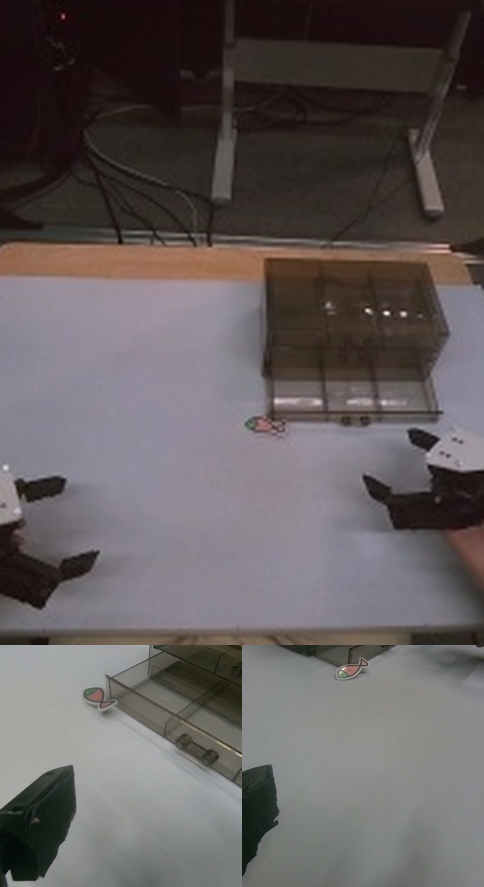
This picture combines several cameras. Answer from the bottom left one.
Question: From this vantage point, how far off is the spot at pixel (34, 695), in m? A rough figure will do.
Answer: 0.24m

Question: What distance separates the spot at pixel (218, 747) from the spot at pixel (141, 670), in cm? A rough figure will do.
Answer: 14cm

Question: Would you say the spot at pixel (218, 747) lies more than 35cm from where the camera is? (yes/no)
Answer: No

